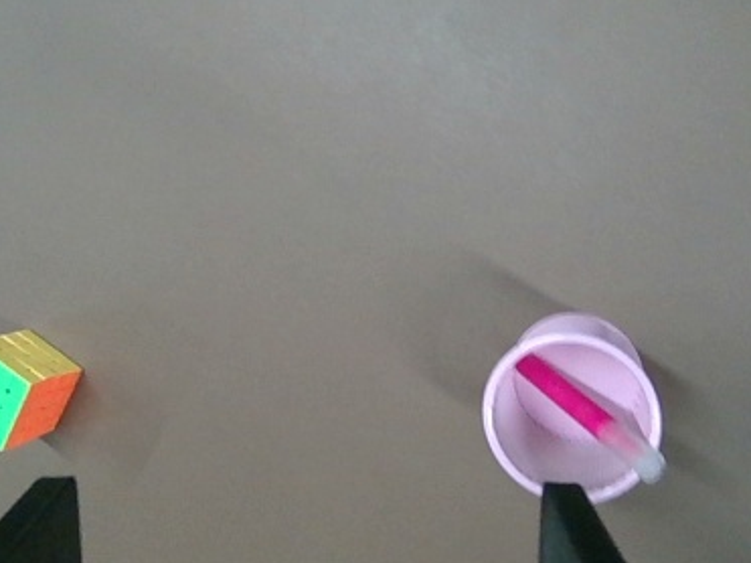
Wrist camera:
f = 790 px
Distance from the fingertips to the pink cup at (509, 434): 31 cm.
